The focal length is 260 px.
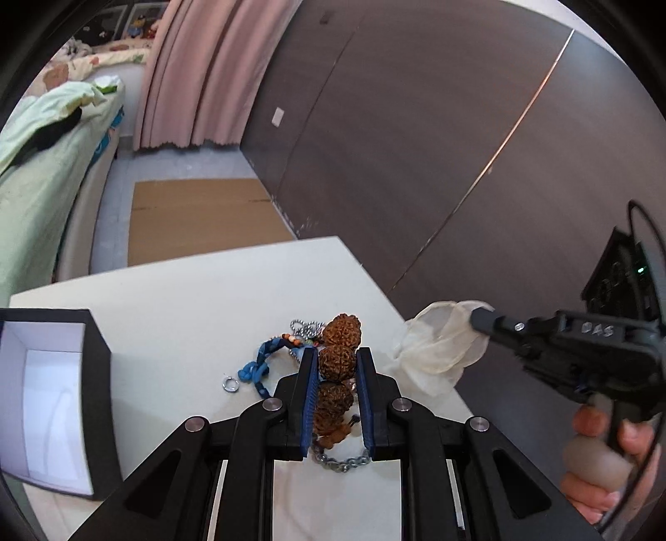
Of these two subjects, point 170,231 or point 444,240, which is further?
point 170,231

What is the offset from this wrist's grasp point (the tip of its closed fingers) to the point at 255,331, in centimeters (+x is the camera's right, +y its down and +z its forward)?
(-7.3, 0.4, 9.5)

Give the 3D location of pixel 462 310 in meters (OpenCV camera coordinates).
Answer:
(0.098, 0.016, 0.180)

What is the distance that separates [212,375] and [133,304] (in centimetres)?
10.1

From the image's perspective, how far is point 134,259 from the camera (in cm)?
66.9

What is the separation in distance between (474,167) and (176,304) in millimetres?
638

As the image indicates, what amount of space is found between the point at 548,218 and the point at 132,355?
69.2 cm

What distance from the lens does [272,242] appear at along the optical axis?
3.293 ft

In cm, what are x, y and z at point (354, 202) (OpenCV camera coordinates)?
(6.4, -28.8, 80.9)

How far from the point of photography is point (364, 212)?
0.783 meters

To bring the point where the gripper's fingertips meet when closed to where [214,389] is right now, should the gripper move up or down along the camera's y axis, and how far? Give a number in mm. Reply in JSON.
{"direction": "down", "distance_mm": 44}

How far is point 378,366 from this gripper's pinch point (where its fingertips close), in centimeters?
14.0

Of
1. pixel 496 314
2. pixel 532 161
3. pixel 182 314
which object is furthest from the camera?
pixel 532 161

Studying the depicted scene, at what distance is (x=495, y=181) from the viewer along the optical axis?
18.30 inches

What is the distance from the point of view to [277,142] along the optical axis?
1.109 m

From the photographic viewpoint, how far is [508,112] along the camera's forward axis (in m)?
0.384

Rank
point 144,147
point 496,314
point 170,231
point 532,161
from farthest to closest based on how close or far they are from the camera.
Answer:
1. point 144,147
2. point 170,231
3. point 532,161
4. point 496,314

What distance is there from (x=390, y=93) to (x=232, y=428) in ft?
2.858

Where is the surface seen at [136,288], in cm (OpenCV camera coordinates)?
(-18.9, -0.1, 19.0)

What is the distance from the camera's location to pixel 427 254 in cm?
64.5

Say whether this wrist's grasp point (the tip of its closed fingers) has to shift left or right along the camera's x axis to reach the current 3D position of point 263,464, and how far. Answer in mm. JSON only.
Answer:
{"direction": "left", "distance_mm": 19}

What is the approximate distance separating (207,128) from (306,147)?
788 mm

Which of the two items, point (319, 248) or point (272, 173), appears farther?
point (272, 173)

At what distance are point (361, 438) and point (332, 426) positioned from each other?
3.98 inches

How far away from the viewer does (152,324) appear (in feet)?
0.590

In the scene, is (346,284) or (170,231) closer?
(346,284)

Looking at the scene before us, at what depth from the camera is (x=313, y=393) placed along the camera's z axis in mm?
101
